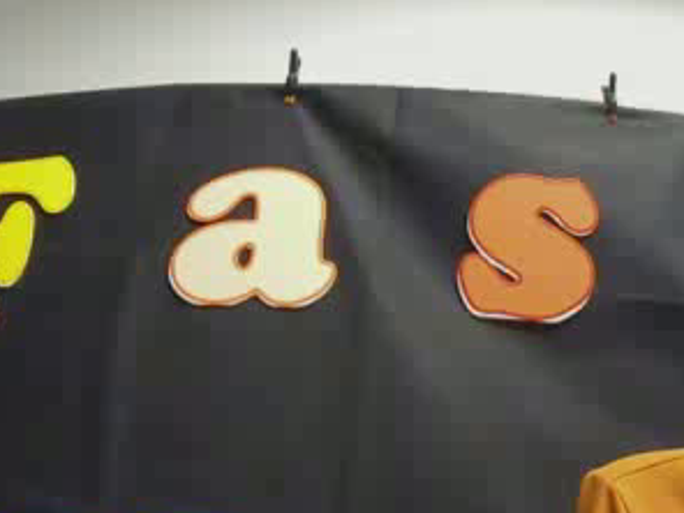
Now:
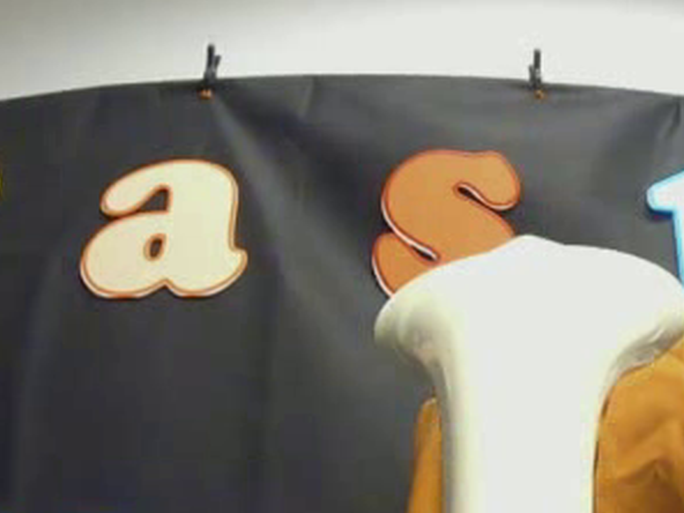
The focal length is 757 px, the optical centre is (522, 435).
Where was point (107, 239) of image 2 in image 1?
[195, 245]
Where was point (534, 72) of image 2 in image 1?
[610, 96]
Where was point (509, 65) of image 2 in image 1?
[584, 87]
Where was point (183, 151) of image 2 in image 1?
[269, 159]
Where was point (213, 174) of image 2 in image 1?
[301, 184]
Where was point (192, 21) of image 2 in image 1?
[266, 17]
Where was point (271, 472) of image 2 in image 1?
[360, 479]
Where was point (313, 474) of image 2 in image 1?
[401, 482]
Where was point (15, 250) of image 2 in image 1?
[96, 251]
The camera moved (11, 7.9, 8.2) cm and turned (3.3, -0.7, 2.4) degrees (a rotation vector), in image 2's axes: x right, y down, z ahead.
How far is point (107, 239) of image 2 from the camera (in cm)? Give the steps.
Same point in image 1: (195, 245)
Lens distortion: too large to triangulate
Depth ≈ 88.4 cm
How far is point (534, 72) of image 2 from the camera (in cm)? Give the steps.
Same point in image 1: (610, 96)
Lens distortion: too large to triangulate
Depth ≈ 108.9 cm
